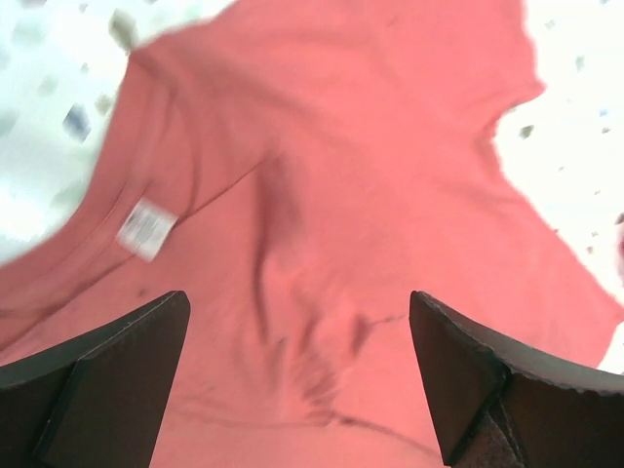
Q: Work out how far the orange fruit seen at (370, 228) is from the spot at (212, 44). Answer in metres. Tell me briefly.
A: No orange fruit in view, so I can't say.
